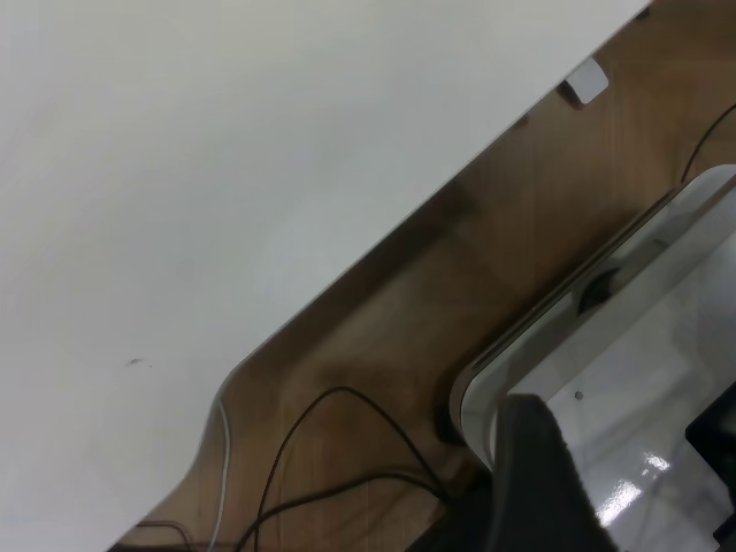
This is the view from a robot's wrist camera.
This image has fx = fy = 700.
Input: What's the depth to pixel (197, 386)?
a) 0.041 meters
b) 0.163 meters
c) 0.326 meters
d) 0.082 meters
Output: c
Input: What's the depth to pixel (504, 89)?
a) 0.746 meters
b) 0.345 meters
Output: b
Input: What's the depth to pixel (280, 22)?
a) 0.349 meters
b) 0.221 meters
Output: a
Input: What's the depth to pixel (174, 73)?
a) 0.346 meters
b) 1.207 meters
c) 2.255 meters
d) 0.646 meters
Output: a
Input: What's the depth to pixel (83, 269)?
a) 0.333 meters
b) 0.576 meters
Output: a
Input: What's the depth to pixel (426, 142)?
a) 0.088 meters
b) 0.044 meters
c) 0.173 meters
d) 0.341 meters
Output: d
